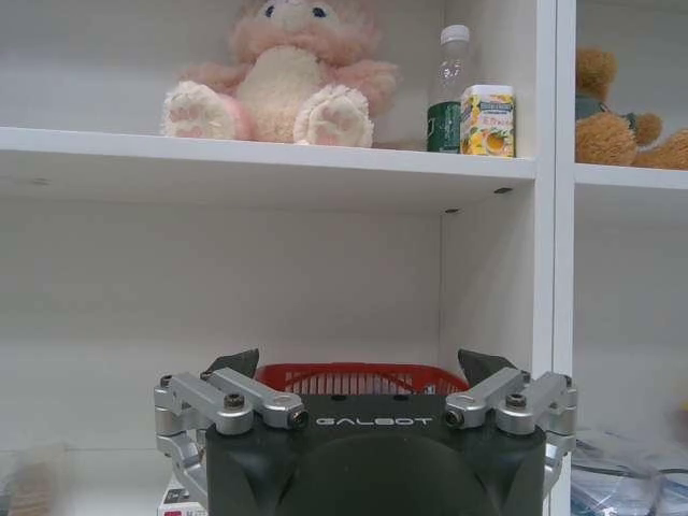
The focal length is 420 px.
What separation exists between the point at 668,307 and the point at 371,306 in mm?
460

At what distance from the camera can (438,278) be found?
1.971ft

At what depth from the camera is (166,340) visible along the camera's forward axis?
555 millimetres

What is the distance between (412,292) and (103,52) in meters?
0.530

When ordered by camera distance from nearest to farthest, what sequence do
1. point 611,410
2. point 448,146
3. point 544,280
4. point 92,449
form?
point 544,280 < point 448,146 < point 92,449 < point 611,410

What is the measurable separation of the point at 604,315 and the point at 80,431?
0.751 m

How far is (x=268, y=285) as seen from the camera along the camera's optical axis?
22.55 inches

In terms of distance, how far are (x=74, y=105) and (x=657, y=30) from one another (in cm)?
86.1

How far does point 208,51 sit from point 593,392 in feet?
2.427

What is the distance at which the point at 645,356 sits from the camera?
24.90 inches

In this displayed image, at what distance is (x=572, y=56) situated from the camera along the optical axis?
37.7 centimetres

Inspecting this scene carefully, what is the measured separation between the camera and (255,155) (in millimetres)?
341

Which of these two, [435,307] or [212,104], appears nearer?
[212,104]

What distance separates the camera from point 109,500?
426 mm

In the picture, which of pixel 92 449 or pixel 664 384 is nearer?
pixel 92 449

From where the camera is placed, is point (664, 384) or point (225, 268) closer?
point (225, 268)

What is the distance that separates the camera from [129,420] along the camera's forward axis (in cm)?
54.7

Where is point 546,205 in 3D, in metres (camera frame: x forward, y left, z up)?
(0.369, -0.182, 0.049)

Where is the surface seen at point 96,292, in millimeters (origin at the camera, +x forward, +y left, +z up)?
(548, 319, -41)

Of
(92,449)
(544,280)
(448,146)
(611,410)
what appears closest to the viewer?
(544,280)

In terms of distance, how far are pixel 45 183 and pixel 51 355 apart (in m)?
0.234

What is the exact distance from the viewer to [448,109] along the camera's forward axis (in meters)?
0.457

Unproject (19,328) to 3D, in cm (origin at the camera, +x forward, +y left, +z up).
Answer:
(53.6, 41.1, -8.6)
